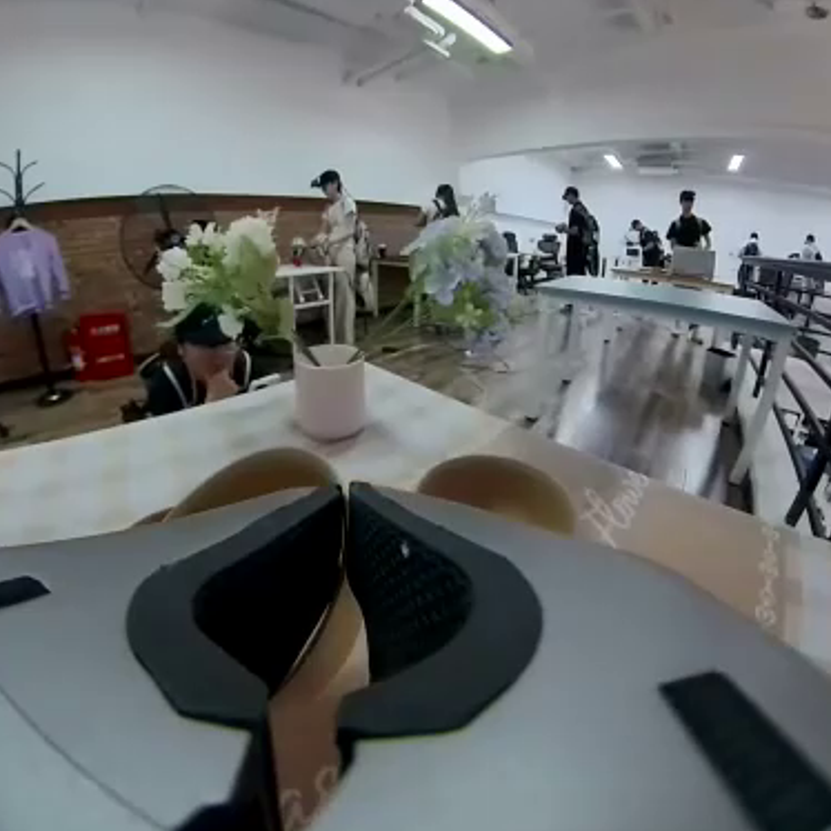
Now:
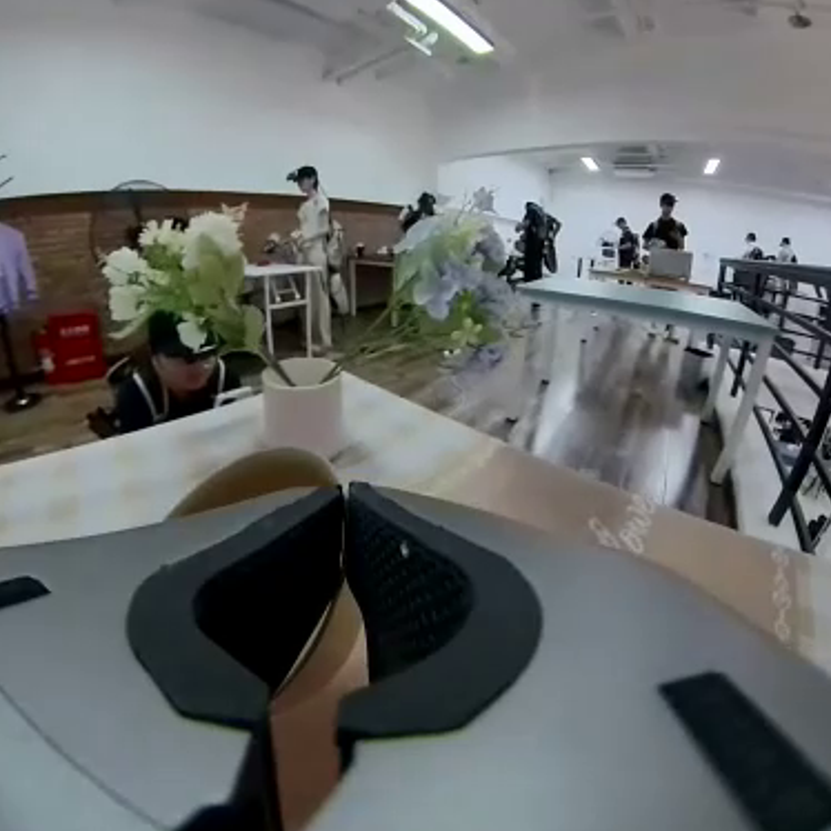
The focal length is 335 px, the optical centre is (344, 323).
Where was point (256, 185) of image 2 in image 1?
[281, 188]
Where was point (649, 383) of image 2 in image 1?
[672, 383]
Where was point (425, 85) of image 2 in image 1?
[445, 86]
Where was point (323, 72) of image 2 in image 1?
[343, 75]
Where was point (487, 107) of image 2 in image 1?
[508, 107]
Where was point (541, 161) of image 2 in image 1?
[563, 159]
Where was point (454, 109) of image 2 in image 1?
[474, 110]
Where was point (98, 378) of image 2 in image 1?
[128, 375]
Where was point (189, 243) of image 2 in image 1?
[231, 243]
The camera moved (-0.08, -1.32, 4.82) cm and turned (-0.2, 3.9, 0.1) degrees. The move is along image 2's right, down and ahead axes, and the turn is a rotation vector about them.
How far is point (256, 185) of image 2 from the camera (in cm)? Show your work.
Match in image 1: (281, 188)
Lens distortion: too large to triangulate
Depth ≈ 289.9 cm
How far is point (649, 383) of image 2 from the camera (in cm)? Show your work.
Match in image 1: (672, 383)
Lens distortion: too large to triangulate
Depth ≈ 199.2 cm
